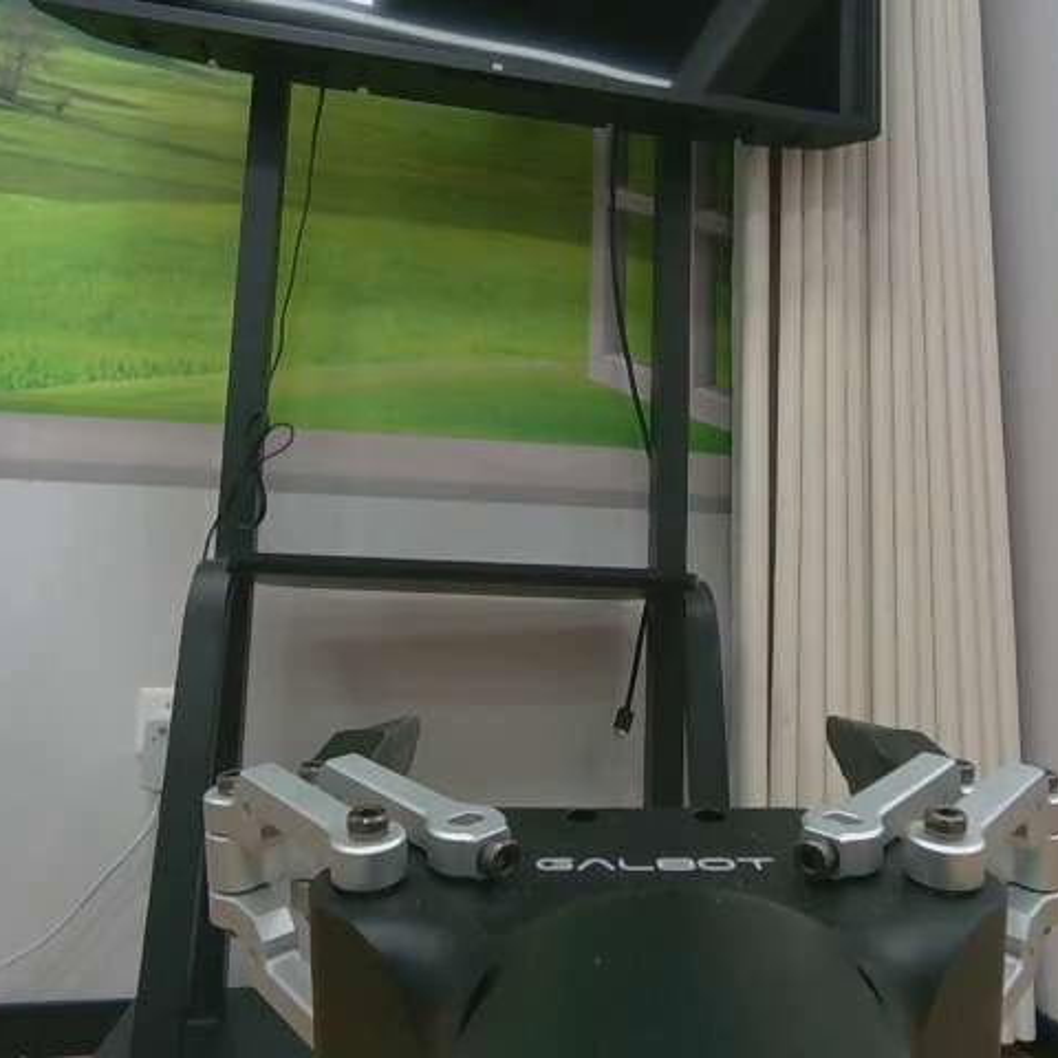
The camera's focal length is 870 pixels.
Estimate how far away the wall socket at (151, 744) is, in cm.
105.1
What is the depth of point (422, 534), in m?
1.15
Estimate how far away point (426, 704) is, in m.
1.13
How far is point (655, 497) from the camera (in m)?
1.10
